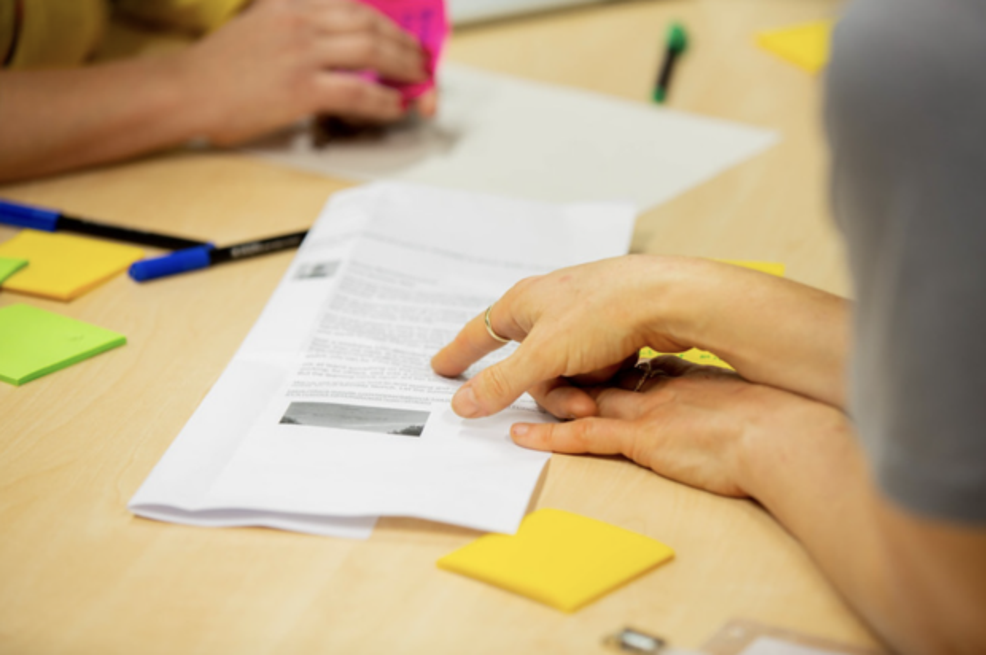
Operator: Say how far the green pen at column 670, row 59 is from the pen cap at column 170, row 264.
1. 0.721 m 2. 0.441 m
Robot: 2. 0.441 m
Operator: Give me the depth of the spot at column 848, row 546.
1. 0.650 m 2. 0.162 m 3. 0.325 m
Robot: 1. 0.650 m
Operator: 1 m — is the document page at column 385, row 355 closer than that to the camera?
1. Yes 2. No
Robot: 1. Yes
Operator: What's the camera depth reading for the pen cap at column 170, row 264?
1. 0.878 m 2. 1.868 m
Robot: 1. 0.878 m
Operator: How far does the camera sit from the white printed paper at column 535, row 145?
1. 1.695 m 2. 1.039 m 3. 0.637 m 4. 0.390 m
Robot: 2. 1.039 m
